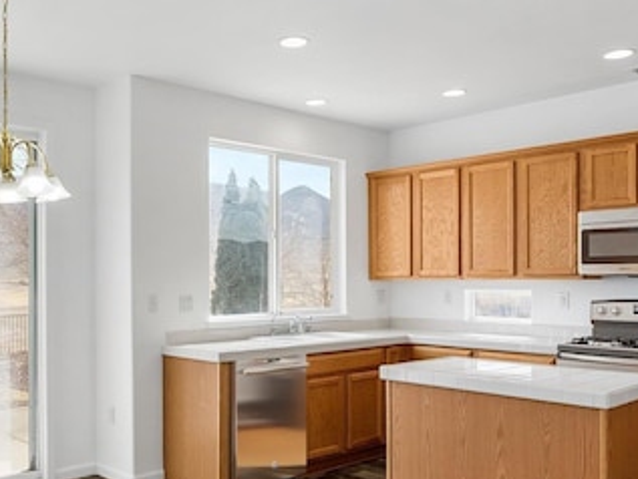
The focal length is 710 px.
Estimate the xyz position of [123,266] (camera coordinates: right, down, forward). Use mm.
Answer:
(-1318, 185, 4657)

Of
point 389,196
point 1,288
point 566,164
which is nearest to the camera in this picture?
point 1,288

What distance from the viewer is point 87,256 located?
16.0 ft

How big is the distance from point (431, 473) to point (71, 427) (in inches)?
103

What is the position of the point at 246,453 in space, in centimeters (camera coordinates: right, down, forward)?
(-47, 137, 443)

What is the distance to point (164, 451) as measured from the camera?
4707mm

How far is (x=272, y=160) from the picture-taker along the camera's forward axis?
5.88 metres

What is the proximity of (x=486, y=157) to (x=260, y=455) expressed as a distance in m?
2.89

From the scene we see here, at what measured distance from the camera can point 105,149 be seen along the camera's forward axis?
4.88 m

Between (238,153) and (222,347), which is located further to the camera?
(238,153)

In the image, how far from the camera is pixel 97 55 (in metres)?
4.26

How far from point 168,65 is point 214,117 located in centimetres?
77

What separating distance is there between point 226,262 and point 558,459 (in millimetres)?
3103

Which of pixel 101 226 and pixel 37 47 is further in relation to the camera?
pixel 101 226

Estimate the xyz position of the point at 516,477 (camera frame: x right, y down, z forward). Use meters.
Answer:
(0.84, 1.03, 3.10)

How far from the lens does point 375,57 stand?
4539mm

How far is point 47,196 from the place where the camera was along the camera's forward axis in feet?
9.38

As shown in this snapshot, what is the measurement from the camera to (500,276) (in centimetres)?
562

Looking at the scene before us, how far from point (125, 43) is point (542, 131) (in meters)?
3.36

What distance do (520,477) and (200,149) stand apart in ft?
10.3

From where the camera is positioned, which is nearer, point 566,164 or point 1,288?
point 1,288

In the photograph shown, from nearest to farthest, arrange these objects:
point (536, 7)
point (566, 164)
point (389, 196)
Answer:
point (536, 7) < point (566, 164) < point (389, 196)

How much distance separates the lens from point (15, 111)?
457 cm
